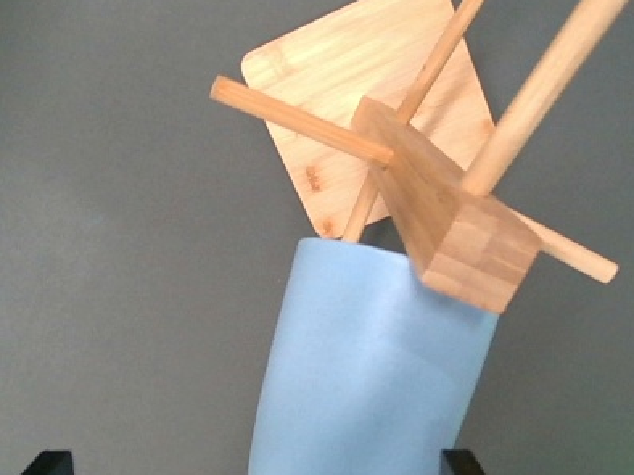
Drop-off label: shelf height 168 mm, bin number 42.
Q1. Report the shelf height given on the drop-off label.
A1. The shelf height is 168 mm.

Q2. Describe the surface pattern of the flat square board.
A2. It has a light wood grain with a few darker brown knot-like marks.

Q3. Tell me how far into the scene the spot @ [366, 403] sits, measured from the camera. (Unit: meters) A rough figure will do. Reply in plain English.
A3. The estimated depth of the spot @ [366, 403] from the camera is 0.20 meters.

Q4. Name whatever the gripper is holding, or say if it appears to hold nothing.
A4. Nothing, as far as can be seen

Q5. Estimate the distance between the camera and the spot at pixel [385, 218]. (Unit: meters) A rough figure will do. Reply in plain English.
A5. From the lens, the spot at pixel [385, 218] is about 0.52 meters away.

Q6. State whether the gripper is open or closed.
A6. Open

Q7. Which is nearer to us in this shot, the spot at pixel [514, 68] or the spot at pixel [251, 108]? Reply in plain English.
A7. The spot at pixel [514, 68] and the spot at pixel [251, 108] differ in depth, and the closer of them is the spot at pixel [251, 108].

